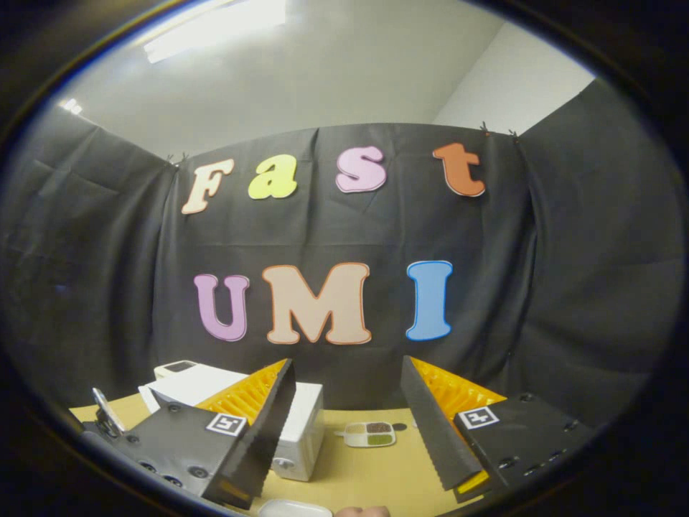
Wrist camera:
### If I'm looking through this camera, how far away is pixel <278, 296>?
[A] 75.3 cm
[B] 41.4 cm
A

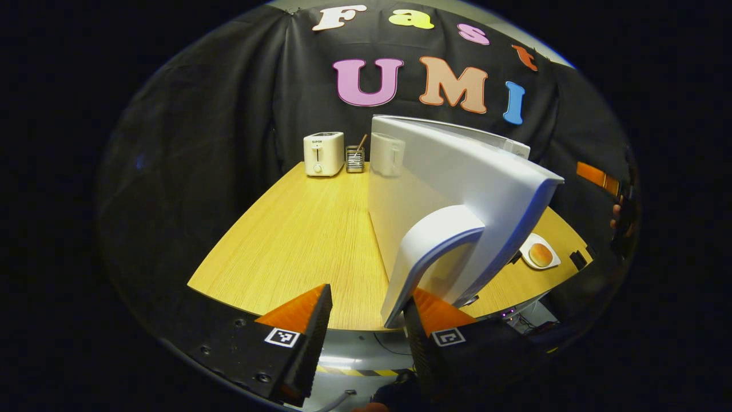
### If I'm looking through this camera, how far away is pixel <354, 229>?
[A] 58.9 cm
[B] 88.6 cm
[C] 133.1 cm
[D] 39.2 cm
D

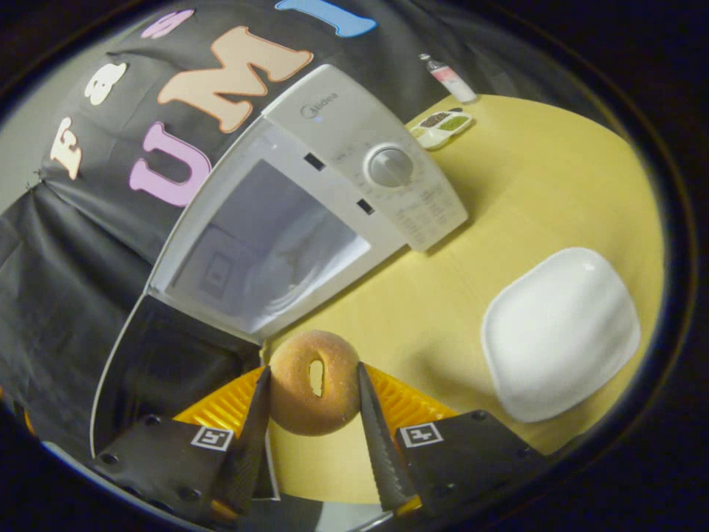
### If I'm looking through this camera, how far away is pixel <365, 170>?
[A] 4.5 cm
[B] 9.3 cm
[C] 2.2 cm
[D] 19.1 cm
D

